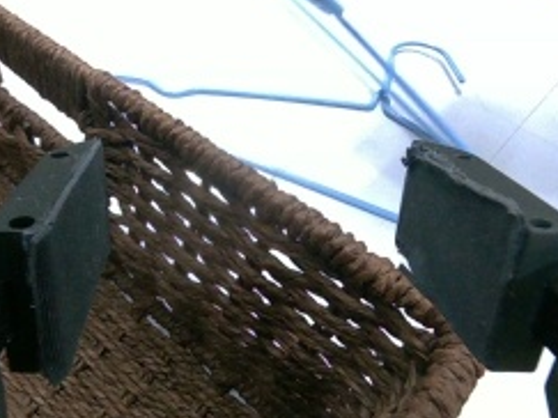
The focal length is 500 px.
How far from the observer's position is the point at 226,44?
0.40 m

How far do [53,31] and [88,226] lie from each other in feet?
1.12

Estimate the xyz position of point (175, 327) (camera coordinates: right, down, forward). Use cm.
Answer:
(-4.8, 5.5, 22.7)

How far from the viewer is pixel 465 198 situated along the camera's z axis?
94mm

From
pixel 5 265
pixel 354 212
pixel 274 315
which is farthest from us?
pixel 354 212

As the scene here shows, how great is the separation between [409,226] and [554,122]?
342mm

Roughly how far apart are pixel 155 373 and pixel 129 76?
223 millimetres

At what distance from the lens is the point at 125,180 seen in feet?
0.62

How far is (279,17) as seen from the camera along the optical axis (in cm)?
43.6

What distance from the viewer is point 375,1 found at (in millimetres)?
482

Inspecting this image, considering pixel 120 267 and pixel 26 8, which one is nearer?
pixel 120 267

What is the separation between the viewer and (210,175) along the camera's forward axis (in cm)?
15.6

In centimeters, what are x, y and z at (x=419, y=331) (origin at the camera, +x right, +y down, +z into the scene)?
(3.4, 3.1, 12.7)

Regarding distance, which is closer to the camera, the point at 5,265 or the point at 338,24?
the point at 5,265

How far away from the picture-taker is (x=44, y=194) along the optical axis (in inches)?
3.26

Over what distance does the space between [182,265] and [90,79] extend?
0.08 meters

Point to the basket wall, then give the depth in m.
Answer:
(219, 246), 0.169 m

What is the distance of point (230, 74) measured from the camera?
1.222 feet
